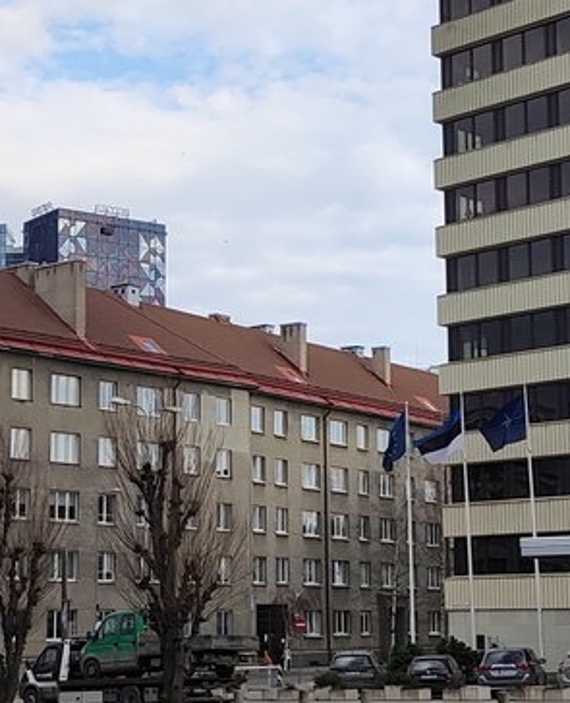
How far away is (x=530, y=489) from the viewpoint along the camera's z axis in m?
54.3

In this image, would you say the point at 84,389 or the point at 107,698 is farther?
the point at 84,389

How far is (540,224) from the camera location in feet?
195

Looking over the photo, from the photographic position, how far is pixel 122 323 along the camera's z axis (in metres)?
79.2

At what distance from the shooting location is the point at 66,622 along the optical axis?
70.4m

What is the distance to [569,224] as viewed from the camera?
192 ft

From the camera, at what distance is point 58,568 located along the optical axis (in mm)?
70354

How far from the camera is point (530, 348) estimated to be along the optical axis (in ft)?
195

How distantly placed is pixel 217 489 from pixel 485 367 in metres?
21.0

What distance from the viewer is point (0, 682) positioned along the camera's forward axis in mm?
46992

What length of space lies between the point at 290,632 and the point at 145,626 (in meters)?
30.3

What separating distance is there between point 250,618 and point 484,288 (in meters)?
25.0

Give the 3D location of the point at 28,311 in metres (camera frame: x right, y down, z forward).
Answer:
(-11.70, -1.80, 73.08)

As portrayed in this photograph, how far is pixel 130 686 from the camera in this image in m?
44.7

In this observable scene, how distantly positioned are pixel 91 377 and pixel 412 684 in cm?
2904

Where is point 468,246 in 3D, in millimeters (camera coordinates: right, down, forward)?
(7054, -4044, 61976)

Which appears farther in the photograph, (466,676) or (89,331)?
(89,331)

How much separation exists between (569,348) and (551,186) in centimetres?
615

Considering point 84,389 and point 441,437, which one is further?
point 84,389

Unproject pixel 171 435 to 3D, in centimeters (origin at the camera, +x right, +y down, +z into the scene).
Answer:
(-331, 244, 4657)

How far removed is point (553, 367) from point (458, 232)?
7113 mm
